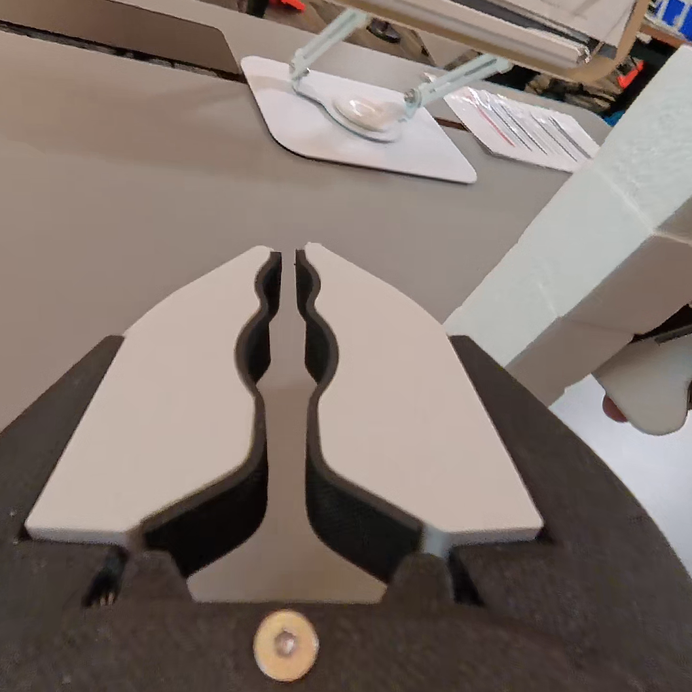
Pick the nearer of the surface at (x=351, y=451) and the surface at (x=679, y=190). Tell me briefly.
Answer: It's the surface at (x=351, y=451).
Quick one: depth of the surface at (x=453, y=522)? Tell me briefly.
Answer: Around 7.0 centimeters.
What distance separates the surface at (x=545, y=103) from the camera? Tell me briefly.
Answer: It's 82.9 centimeters away.
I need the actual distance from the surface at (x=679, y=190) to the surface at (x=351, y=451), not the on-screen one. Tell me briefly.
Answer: I'd say 13.2 centimeters.
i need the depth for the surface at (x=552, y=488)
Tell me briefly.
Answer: The camera is 7.5 centimeters from the surface at (x=552, y=488).
